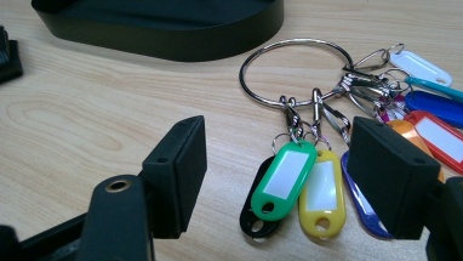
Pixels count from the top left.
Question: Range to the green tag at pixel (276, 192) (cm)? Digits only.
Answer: 12.5

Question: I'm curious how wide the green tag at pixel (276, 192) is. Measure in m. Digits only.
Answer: 0.020

